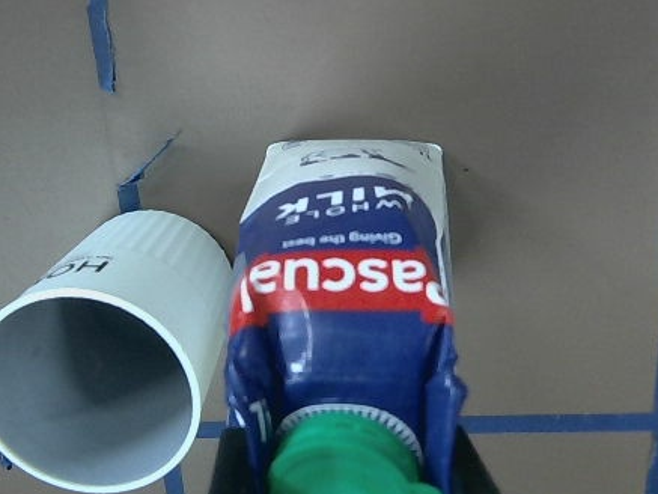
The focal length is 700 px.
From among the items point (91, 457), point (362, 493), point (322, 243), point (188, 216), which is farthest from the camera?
point (188, 216)

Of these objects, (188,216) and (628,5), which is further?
(188,216)

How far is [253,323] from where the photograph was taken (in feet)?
0.484

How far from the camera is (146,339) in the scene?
34.0 cm

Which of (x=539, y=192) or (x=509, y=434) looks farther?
(x=509, y=434)

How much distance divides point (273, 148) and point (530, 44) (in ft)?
0.372

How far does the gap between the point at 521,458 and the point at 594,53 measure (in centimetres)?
19.6

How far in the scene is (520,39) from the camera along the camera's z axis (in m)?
0.284

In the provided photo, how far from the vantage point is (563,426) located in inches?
13.73

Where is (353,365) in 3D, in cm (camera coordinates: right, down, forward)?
(0.5, 2.4, 14.2)

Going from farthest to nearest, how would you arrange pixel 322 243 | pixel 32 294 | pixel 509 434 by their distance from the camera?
pixel 509 434
pixel 32 294
pixel 322 243

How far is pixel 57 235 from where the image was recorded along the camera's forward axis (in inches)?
12.79

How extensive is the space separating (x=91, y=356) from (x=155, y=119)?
11.1cm

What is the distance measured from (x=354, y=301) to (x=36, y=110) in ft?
0.719

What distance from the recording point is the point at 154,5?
11.23 inches

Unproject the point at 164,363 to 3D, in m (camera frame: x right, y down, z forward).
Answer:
(-0.077, 0.055, 0.328)

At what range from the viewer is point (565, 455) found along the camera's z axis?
13.97 inches

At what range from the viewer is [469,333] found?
33.3 cm

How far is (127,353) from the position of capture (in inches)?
13.08

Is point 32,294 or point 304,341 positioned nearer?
point 304,341

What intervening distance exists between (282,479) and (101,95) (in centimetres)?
21.8

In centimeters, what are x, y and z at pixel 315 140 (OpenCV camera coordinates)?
(-0.6, -4.5, 29.3)

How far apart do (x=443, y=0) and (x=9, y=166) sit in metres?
0.205
